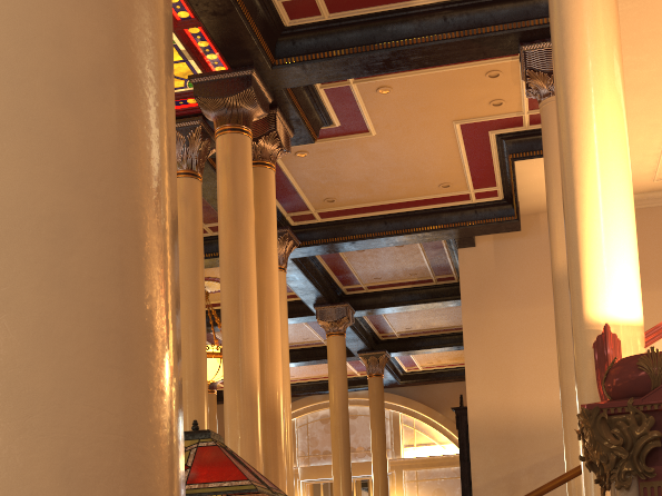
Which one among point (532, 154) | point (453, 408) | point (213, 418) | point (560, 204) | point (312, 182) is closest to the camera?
point (560, 204)

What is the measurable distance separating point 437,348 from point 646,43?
11902 millimetres

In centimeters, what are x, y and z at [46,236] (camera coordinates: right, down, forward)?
(-17, -1, 62)

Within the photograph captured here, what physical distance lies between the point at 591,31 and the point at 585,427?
9.27 ft

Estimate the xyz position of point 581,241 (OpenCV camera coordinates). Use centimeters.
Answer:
(123, -3, 484)

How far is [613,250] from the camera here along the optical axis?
476 centimetres

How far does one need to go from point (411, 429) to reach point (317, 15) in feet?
57.5

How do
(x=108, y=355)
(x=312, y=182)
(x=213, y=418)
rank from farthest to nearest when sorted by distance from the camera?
(x=213, y=418), (x=312, y=182), (x=108, y=355)

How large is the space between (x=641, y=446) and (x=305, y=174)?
420 inches

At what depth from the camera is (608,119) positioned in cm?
498

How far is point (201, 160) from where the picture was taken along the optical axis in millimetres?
11100

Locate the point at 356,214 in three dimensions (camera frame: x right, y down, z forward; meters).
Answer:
(0.36, -0.47, 14.61)

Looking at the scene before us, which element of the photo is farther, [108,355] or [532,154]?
[532,154]

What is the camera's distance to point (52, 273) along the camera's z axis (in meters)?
0.61

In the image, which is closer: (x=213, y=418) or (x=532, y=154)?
(x=532, y=154)

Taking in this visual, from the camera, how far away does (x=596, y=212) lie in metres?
4.83

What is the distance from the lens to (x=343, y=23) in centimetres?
984

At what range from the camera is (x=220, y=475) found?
5.61ft

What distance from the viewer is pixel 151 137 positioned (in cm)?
73

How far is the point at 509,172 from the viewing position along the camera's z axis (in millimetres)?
13230

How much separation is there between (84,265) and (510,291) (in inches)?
576

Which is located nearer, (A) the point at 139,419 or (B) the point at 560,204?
(A) the point at 139,419

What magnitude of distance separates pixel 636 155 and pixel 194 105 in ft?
19.6
